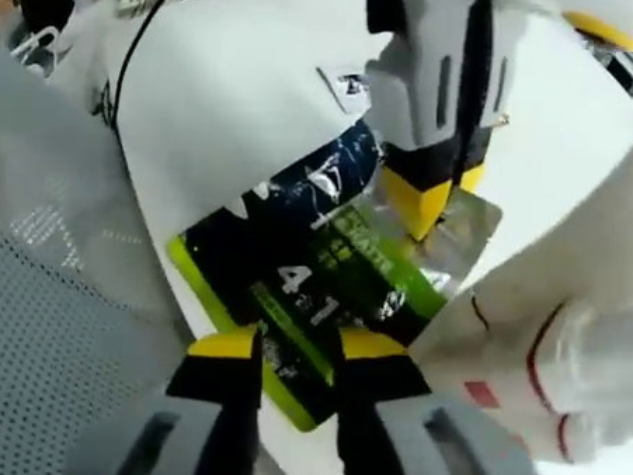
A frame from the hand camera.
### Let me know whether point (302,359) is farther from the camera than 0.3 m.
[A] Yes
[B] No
B

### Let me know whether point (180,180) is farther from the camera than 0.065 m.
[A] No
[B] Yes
B

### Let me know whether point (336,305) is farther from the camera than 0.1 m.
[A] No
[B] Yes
B

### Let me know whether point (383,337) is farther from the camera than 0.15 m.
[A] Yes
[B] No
B

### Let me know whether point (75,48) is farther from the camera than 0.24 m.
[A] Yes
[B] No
A

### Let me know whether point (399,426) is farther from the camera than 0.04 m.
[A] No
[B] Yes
B

